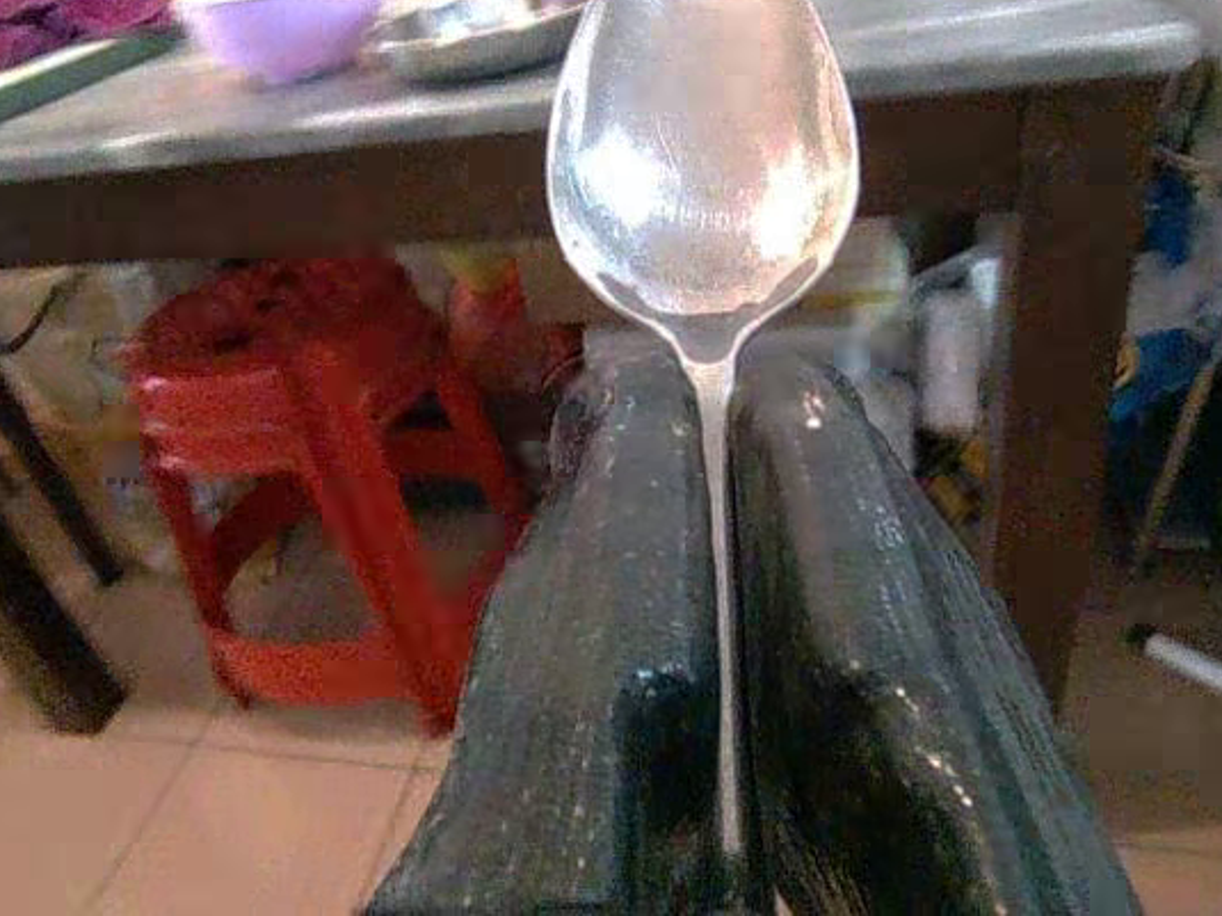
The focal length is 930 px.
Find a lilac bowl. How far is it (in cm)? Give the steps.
Location: (286, 23)
Opposite edges: (197, 44), (379, 1)
Size in pixels = √((379 - 197)² + (44 - 1)²) = 187 px
Physical size ≈ 12.8 cm
Depth = focal length × physical size / size in pixels = 930 × 12.8 / 187 = 63.7 cm
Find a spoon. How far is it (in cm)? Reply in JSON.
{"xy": [702, 138], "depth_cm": 11.9}
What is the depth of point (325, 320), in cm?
91.4
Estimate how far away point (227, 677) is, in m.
1.115
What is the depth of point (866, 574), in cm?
6.2
